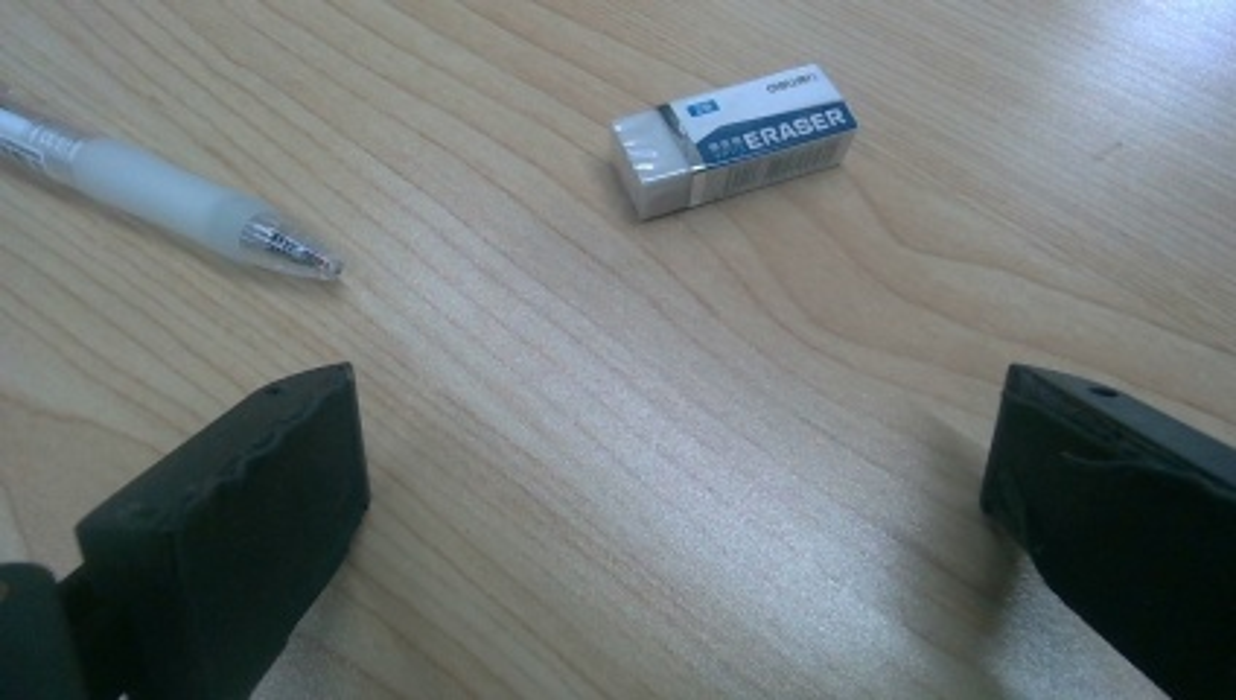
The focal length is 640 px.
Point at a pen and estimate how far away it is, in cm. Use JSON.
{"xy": [161, 188], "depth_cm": 11.2}
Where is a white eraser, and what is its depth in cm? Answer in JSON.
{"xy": [736, 141], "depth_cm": 11.4}
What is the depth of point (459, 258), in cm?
11.6
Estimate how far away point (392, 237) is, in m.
0.119
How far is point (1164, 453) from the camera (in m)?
0.062
